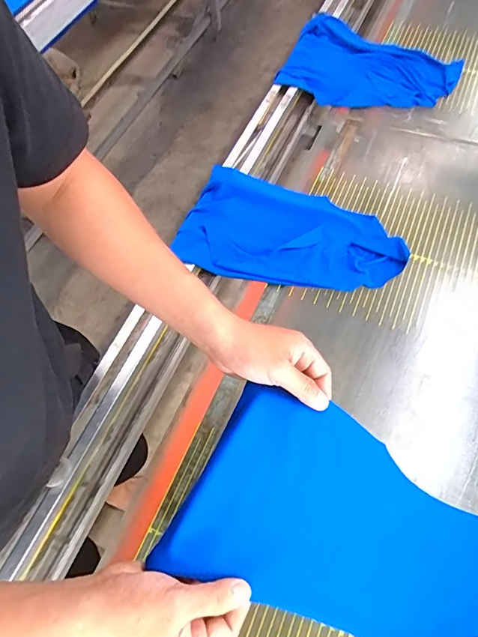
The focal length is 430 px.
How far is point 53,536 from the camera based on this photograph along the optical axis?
1.711ft

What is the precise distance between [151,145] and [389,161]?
145.4cm

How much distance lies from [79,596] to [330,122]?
85.0cm

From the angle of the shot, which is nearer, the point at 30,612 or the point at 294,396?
the point at 30,612

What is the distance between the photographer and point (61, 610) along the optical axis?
32.2cm

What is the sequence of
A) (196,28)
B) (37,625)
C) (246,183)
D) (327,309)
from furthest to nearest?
(196,28)
(246,183)
(327,309)
(37,625)

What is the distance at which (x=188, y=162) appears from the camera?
189.5cm

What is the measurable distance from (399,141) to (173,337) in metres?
0.555

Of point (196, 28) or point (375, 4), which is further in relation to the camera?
point (196, 28)

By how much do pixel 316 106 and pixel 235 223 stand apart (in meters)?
0.358

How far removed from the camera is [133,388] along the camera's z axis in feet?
1.972

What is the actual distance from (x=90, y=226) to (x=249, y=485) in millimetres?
292

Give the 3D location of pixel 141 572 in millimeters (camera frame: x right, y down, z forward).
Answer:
(-80, 209, 354)

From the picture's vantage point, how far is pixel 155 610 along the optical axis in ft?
1.067

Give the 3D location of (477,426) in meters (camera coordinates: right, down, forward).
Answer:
(0.308, 0.140, 0.556)

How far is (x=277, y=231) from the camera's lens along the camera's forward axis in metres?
0.704

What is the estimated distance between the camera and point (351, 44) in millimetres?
915

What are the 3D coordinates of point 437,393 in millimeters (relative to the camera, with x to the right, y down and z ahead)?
(269, 101, 581)

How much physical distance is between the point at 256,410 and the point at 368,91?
29.49 inches

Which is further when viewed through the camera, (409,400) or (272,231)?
(272,231)

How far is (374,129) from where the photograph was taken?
81.7 cm

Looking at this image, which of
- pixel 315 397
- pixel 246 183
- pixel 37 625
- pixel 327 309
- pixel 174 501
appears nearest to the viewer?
pixel 37 625

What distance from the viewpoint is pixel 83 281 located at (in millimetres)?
1633
